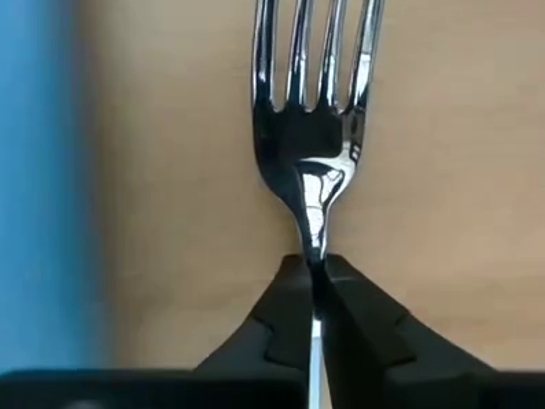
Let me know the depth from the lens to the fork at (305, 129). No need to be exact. 11cm
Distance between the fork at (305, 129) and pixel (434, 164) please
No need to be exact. 4cm
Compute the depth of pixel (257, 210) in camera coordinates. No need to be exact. 11cm
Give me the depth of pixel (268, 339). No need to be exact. 6cm
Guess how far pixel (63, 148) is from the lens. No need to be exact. 10cm
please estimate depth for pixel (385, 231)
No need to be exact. 12cm
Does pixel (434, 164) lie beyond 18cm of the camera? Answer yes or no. no
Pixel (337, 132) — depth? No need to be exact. 11cm
